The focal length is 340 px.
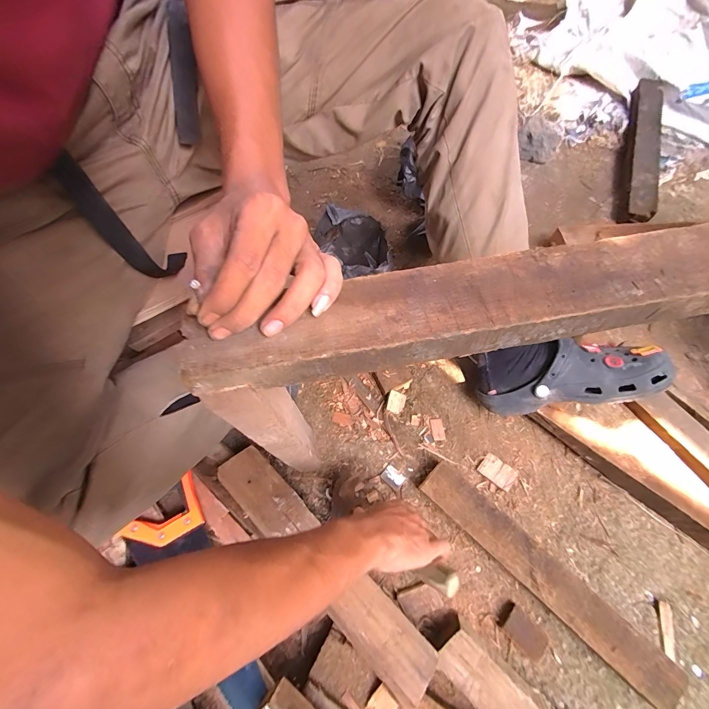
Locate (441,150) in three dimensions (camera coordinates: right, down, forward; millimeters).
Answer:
(106, -249, 419)

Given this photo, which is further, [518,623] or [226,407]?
[518,623]

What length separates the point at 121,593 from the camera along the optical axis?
0.559 feet

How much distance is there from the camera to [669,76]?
2.902 feet

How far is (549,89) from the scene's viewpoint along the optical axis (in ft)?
3.167

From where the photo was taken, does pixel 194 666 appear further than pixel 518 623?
No

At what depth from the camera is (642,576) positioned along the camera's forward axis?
50.7cm

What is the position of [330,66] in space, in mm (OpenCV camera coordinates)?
(-27, -317, 378)

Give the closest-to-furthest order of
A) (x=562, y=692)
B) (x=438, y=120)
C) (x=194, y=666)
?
1. (x=194, y=666)
2. (x=438, y=120)
3. (x=562, y=692)

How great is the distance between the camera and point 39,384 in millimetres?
282

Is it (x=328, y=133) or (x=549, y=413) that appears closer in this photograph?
(x=328, y=133)

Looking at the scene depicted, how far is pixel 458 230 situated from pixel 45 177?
442 millimetres

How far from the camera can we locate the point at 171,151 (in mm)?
389

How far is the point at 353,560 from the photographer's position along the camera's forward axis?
306mm

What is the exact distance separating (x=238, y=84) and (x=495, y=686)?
2.357 feet

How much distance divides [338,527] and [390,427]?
0.959ft

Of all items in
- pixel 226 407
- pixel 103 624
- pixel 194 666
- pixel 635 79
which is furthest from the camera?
pixel 635 79

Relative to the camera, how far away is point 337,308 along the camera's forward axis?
0.753ft

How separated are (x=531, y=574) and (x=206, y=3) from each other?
729 mm

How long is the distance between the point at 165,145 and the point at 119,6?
110 mm

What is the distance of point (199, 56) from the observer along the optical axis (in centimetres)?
29.2

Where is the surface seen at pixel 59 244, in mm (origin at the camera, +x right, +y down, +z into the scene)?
(-277, -103, 323)

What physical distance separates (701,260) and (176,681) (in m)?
0.418
